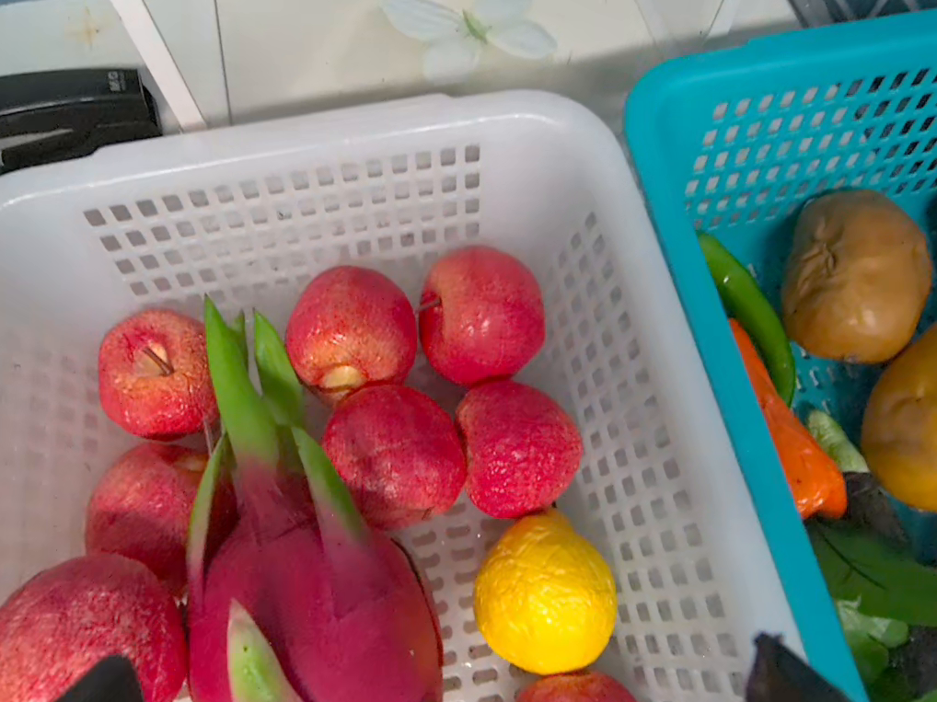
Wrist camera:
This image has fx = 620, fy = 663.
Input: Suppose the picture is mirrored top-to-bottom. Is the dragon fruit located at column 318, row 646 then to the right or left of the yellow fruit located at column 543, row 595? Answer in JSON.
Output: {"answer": "left"}
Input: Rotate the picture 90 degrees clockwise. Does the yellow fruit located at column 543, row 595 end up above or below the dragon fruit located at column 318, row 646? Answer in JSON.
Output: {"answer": "below"}
